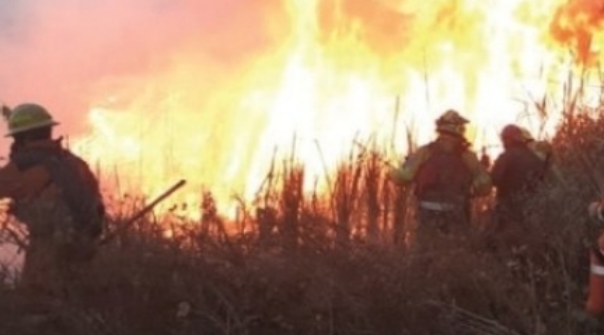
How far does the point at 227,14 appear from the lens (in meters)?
18.6

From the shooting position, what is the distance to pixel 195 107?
14.1m

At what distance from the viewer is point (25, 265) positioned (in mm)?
5412

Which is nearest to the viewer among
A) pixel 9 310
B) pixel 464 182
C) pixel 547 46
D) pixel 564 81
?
pixel 9 310

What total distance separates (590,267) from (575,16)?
6381mm

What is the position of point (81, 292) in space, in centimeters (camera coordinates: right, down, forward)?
(-101, 57, 518)

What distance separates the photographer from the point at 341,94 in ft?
41.3

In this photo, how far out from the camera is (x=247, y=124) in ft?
41.6

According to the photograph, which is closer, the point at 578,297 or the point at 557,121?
the point at 578,297

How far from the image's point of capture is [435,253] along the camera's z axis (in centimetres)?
548

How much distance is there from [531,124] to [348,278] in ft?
15.5

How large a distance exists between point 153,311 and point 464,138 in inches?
160

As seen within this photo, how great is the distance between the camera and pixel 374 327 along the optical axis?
16.8ft

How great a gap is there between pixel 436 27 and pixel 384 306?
7.83 meters

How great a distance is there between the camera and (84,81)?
800 inches

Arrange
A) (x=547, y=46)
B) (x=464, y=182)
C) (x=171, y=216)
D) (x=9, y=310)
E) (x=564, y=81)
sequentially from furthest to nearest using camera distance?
(x=547, y=46)
(x=564, y=81)
(x=464, y=182)
(x=171, y=216)
(x=9, y=310)

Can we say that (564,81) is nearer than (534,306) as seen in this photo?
No

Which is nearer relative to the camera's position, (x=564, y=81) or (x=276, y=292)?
(x=276, y=292)

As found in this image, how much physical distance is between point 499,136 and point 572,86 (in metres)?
0.76

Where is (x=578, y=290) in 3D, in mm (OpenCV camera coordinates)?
(1493, 668, 5961)

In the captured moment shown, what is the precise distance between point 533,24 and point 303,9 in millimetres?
2797

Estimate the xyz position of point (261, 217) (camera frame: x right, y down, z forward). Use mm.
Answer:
(-222, 277, 6125)

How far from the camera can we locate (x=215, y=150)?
12.1m
